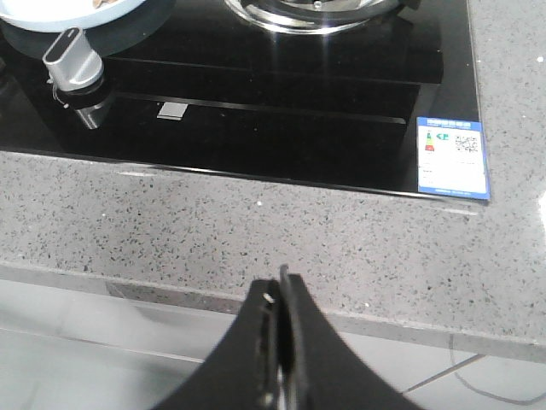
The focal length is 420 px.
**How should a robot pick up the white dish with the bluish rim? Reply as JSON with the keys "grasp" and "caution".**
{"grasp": "grip the rim gently and keep the dish level", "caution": "it may be breakable and something is on it, so avoid tilting or squeezing hard"}

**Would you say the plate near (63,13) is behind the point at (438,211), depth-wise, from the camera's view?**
Yes.

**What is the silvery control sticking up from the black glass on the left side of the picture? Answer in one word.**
knob

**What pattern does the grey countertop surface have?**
dark speckles

